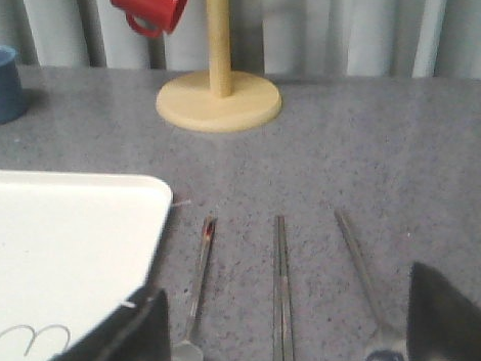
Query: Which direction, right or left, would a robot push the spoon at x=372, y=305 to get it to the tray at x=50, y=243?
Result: Left.
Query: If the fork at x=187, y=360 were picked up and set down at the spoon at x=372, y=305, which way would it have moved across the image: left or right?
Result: Right.
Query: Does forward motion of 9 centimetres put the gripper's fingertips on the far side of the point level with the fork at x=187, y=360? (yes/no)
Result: No.
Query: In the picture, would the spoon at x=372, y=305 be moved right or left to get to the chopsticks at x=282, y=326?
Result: Left.
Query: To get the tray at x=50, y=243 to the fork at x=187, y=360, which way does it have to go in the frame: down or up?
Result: Down.
